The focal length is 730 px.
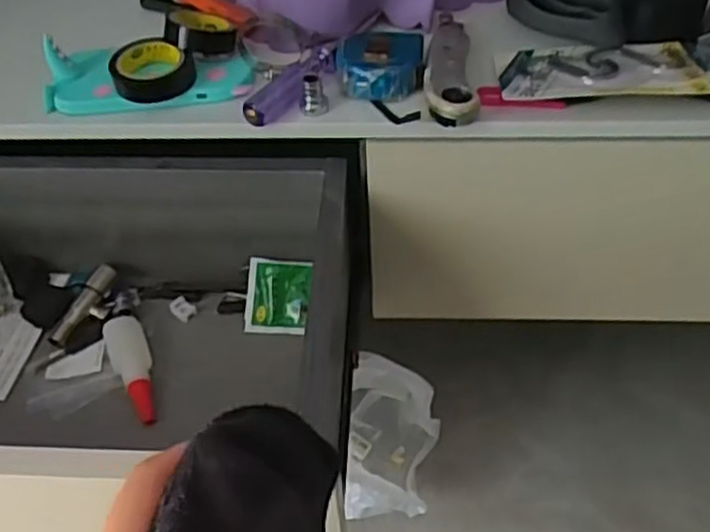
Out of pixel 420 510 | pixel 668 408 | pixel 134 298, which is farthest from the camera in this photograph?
pixel 668 408

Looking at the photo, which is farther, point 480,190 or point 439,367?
point 439,367

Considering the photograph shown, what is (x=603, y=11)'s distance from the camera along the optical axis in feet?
1.86

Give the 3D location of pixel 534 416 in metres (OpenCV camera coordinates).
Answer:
(0.223, 0.187, 0.904)

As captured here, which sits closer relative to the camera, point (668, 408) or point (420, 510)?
point (420, 510)

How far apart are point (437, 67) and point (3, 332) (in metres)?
0.45

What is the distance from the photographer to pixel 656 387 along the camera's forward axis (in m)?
0.93

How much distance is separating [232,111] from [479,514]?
0.52m

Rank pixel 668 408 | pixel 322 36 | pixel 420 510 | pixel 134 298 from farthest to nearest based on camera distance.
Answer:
pixel 668 408 > pixel 420 510 > pixel 134 298 > pixel 322 36

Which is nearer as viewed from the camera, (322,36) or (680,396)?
(322,36)

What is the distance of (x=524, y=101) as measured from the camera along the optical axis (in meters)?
0.55

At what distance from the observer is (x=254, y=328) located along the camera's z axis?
67.8 centimetres

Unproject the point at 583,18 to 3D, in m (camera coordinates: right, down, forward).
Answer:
(0.182, -0.197, 0.580)

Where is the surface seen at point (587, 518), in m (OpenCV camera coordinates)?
(0.256, 0.278, 0.801)

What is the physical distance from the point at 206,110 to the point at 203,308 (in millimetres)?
203

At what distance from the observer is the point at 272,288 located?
682mm

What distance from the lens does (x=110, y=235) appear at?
2.346 ft

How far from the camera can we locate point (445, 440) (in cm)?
87.6

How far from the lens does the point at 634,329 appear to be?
0.99m

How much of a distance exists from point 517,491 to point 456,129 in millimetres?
469

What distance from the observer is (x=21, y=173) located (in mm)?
665

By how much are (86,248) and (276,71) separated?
278mm

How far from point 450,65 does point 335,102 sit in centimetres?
9.3
